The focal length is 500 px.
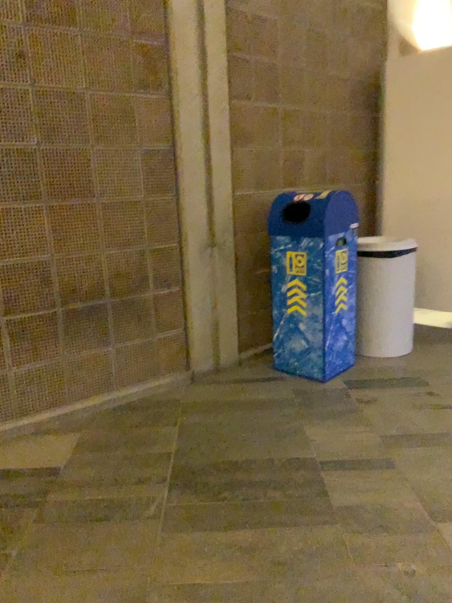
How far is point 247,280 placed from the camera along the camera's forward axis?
10.3 ft

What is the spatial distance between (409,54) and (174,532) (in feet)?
11.6

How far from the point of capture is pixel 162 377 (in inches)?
112

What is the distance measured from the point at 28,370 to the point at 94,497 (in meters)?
0.81

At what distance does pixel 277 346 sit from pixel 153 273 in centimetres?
88

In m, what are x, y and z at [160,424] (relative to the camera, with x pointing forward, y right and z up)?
(2.42, -0.31, -0.62)

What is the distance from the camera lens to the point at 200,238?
2.84 m

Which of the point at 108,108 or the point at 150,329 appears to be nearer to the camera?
the point at 108,108

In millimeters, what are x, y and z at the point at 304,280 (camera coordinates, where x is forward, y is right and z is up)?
(2801, 438, 81)

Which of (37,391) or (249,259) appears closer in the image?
(37,391)

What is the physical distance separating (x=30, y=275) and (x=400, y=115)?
2789 mm

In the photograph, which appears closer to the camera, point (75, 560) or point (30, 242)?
point (75, 560)

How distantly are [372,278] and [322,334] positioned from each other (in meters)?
0.58

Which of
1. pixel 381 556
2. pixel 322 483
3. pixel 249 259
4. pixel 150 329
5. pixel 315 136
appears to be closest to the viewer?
pixel 381 556

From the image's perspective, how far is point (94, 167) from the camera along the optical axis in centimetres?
244

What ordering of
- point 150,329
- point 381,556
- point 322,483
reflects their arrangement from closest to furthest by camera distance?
point 381,556
point 322,483
point 150,329

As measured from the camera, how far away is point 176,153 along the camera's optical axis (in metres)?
2.69

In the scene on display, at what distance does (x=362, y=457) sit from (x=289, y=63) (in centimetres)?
239

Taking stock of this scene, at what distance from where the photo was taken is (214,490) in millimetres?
1868

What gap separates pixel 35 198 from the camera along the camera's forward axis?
2291mm

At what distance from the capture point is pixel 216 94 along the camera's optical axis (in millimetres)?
2762

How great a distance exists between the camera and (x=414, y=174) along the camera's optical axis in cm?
362

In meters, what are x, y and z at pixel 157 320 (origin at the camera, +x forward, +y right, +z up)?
(2.78, -0.37, -0.14)
